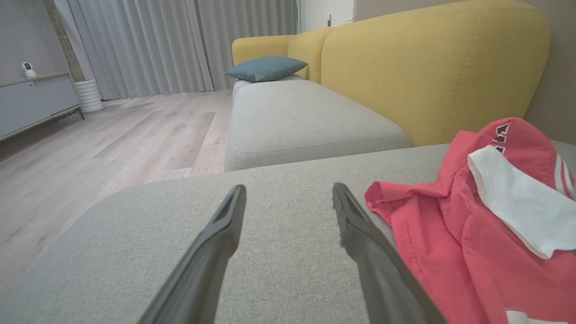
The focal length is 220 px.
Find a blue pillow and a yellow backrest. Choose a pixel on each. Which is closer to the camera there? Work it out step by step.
Blue pillow: pixel (266, 68), depth ≈ 156.6 cm
Yellow backrest: pixel (427, 68), depth ≈ 61.0 cm
Compare the depths: 61.0 < 156.6
Answer: yellow backrest
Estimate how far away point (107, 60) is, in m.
3.008
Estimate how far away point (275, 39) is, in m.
2.525
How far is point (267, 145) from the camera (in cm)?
60.5
